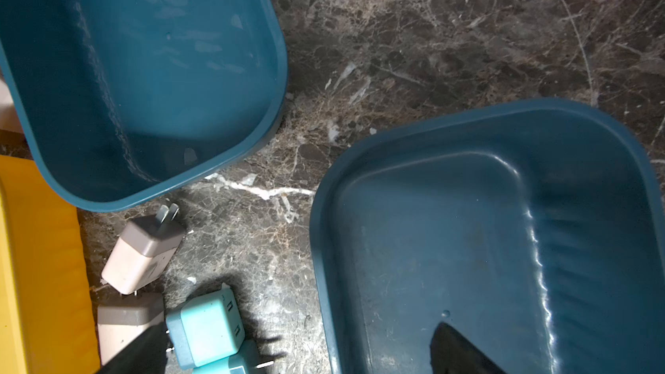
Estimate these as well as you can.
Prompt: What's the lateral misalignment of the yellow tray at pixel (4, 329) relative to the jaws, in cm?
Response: 26.4 centimeters left or so.

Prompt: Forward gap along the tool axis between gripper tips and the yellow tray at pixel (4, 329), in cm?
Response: Something like 9.6 centimeters.

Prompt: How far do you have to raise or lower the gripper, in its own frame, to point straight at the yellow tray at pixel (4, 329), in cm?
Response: You'd move 12.9 centimeters down.

